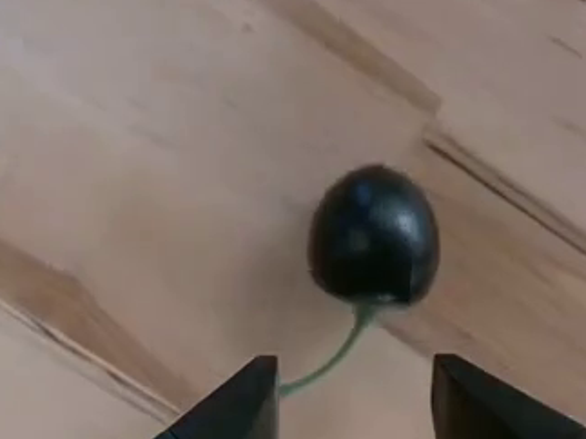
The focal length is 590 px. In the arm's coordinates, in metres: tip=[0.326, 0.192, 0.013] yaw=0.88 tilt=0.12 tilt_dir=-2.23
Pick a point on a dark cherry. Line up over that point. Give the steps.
Dark cherry: at (376, 234)
Going straight down, the gripper lands at: (365, 332)
Error right in the picture ≈ 0.002 m
Error up in the picture ≈ 0.026 m
Picture right, in the arm's axes = (cos(yaw), sin(yaw)) = (cos(0.88), sin(0.88)) = (0.637, 0.771)
Picture up, in the arm's axes = (-sin(yaw), cos(yaw)) = (-0.771, 0.637)
Move = error right * picture right + error up * picture up = 0.002 * (0.637, 0.771) + 0.026 * (-0.771, 0.637) = (-0.019, 0.018) m
Target = tip + move = (0.326, 0.192) + (-0.019, 0.018) = (0.307, 0.210) m
Distance to move = sqrt((-0.019)^2 + 0.018^2) = 0.026 m
Already lined up (within 0.02 m)? 0.026 >= 0.02, so no
